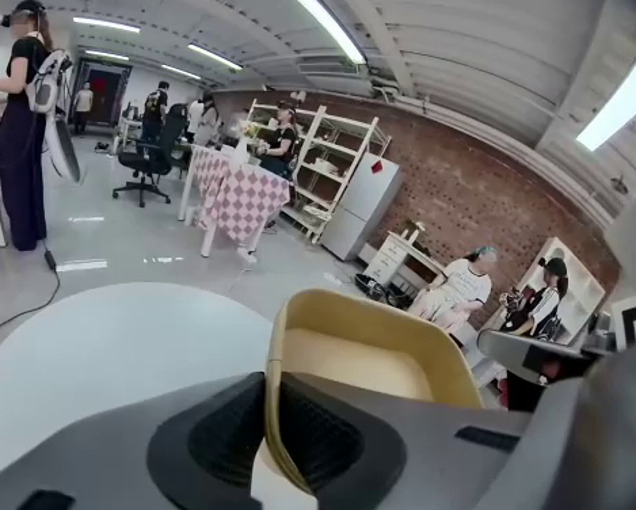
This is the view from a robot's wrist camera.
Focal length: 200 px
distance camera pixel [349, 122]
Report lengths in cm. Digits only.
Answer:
278
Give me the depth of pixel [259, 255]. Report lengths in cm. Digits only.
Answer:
196
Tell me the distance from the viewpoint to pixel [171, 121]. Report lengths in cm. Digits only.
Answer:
166
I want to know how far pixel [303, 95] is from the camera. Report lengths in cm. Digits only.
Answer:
325
